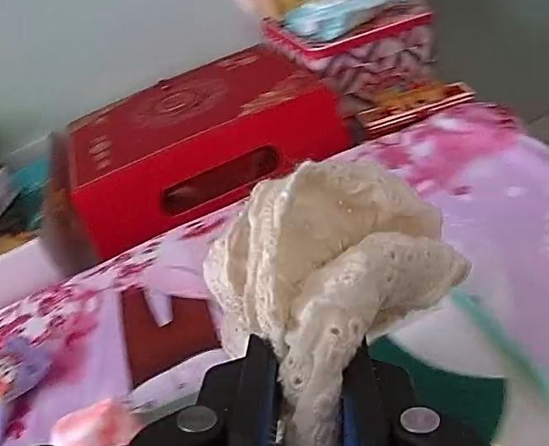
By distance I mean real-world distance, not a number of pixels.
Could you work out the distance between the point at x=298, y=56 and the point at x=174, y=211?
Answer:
Roughly 27.9 centimetres.
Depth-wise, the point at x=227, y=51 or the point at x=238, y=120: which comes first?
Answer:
The point at x=238, y=120.
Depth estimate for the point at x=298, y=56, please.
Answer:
Roughly 67.7 centimetres.
